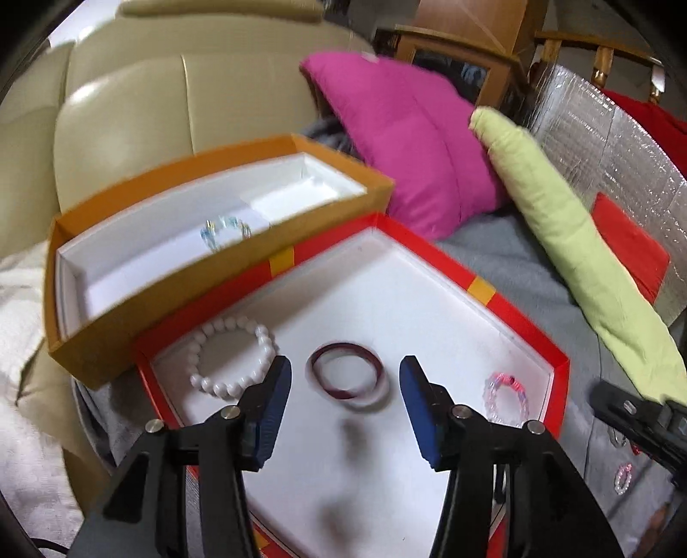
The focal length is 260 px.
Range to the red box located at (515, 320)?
0.214 metres

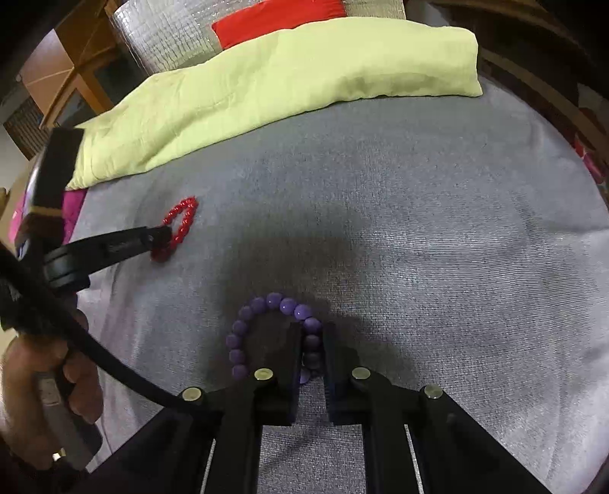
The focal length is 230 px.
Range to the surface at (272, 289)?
0.139 metres

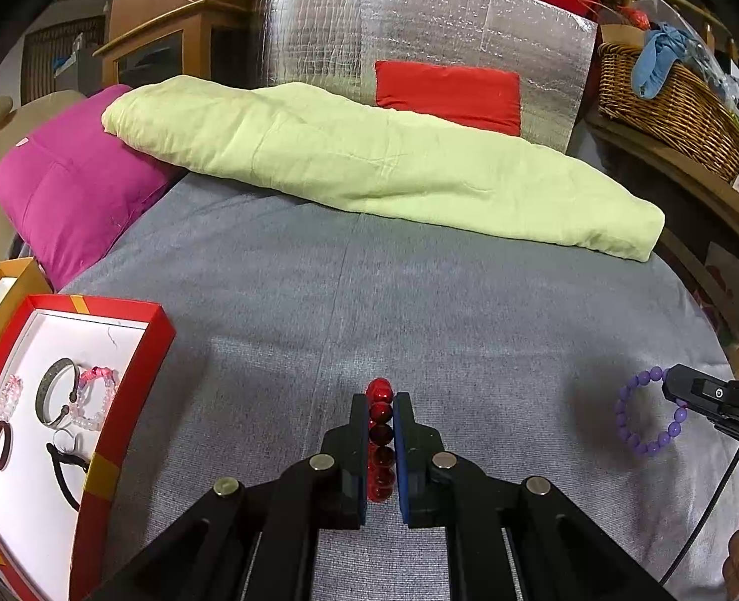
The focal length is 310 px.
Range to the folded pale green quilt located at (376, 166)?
0.324 metres

